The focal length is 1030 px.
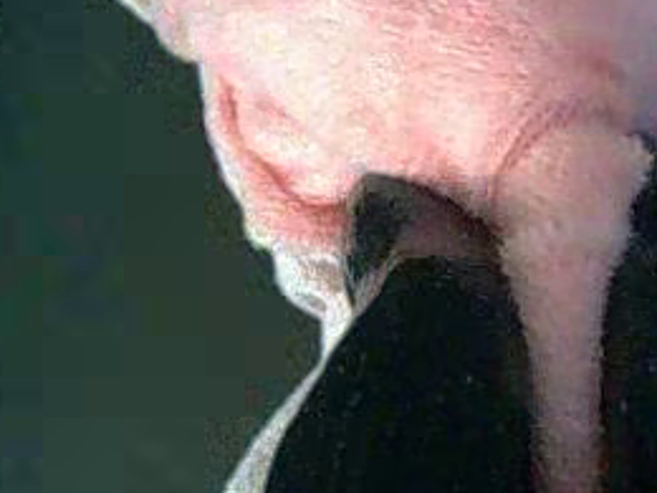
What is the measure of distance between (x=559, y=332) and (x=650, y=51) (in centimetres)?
3.8

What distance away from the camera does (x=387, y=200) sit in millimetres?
85

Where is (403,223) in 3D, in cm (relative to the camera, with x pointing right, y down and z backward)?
(0.6, -0.2, -8.0)

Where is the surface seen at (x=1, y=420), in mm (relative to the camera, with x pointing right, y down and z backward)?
(-106, 56, -359)

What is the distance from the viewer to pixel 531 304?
0.237ft

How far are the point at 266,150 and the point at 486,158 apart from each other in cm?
3.2

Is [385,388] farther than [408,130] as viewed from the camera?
No

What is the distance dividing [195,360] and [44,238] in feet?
0.280

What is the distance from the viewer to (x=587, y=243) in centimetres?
7.4

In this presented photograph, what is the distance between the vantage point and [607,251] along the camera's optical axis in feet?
0.241

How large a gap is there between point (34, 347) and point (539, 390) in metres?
0.319

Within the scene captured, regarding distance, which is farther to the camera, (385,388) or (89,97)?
(89,97)

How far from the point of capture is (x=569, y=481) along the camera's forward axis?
0.222ft

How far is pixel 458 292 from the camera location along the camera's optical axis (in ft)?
0.230

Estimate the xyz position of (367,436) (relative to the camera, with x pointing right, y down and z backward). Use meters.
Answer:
(0.003, 0.011, -0.063)

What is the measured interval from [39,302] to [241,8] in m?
0.288

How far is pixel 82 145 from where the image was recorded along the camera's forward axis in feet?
1.325

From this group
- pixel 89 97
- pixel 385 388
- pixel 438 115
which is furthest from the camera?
pixel 89 97

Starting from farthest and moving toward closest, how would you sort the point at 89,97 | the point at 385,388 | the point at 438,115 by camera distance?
the point at 89,97, the point at 438,115, the point at 385,388

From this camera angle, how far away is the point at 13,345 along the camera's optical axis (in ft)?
1.215

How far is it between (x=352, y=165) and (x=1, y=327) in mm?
302

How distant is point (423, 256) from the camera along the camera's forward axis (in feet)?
0.243

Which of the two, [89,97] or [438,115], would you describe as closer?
[438,115]
